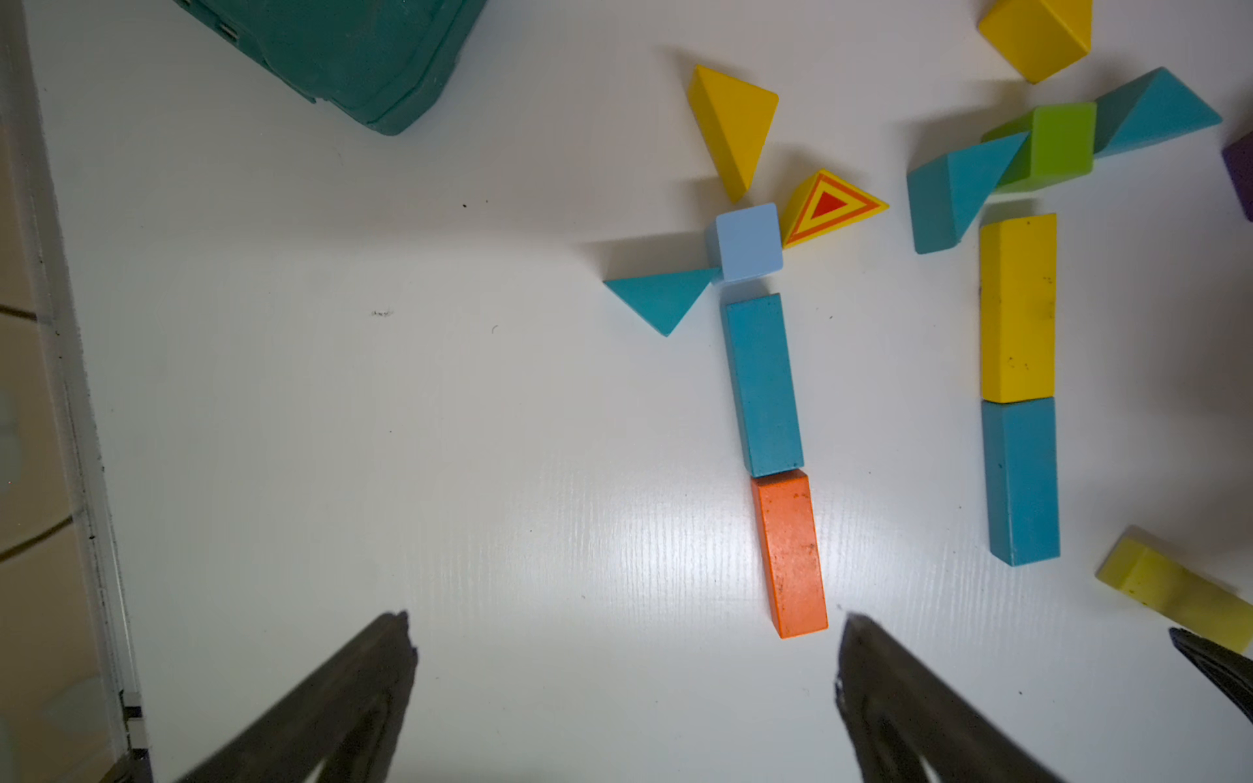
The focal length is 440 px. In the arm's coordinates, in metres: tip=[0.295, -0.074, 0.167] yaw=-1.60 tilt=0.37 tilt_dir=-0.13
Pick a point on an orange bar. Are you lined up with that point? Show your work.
Orange bar: pixel (780, 493)
Where the gripper would land: (616, 454)
Gap right in the image ≈ 0.092 m
Gap up in the image ≈ -0.018 m
Image right, in the arm's axes = (cos(yaw), sin(yaw)) = (cos(-1.60), sin(-1.60)) = (-0.029, -1.000)
Image up, in the arm's axes = (-sin(yaw), cos(yaw)) = (1.000, -0.029)
Move = gap right * image right + gap up * image up = 0.092 * (-0.029, -1.000) + (-0.018) * (1.000, -0.029) = (-0.021, -0.091) m
New position = tip + move = (0.295, -0.074) + (-0.021, -0.091) = (0.274, -0.165) m
Distance to move = sqrt((-0.021)^2 + (-0.091)^2) = 0.093 m
Lined up (within 0.02 m)? 0.093 >= 0.02, so no
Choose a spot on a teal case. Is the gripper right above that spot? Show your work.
Teal case: pixel (363, 55)
Where the gripper would land: (616, 454)
Gap right in the image ≈ -0.101 m
Gap up in the image ≈ 0.169 m
Image right, in the arm's axes = (cos(yaw), sin(yaw)) = (cos(-1.60), sin(-1.60)) = (-0.029, -1.000)
Image up, in the arm's axes = (-sin(yaw), cos(yaw)) = (1.000, -0.029)
Move = gap right * image right + gap up * image up = -0.101 * (-0.029, -1.000) + 0.169 * (1.000, -0.029) = (0.172, 0.096) m
New position = tip + move = (0.295, -0.074) + (0.172, 0.096) = (0.467, 0.022) m
Distance to move = sqrt(0.172^2 + 0.096^2) = 0.197 m
Lined up (within 0.02 m)? 0.197 >= 0.02, so no
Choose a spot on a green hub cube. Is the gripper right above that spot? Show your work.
Green hub cube: pixel (1054, 156)
Where the gripper would land: (616, 454)
Gap right in the image ≈ 0.208 m
Gap up in the image ≈ 0.141 m
Image right, in the arm's axes = (cos(yaw), sin(yaw)) = (cos(-1.60), sin(-1.60)) = (-0.029, -1.000)
Image up, in the arm's axes = (-sin(yaw), cos(yaw)) = (1.000, -0.029)
Move = gap right * image right + gap up * image up = 0.208 * (-0.029, -1.000) + 0.141 * (1.000, -0.029) = (0.135, -0.212) m
New position = tip + move = (0.295, -0.074) + (0.135, -0.212) = (0.430, -0.286) m
Distance to move = sqrt(0.135^2 + (-0.212)^2) = 0.251 m
Lined up (within 0.02 m)? 0.251 >= 0.02, so no
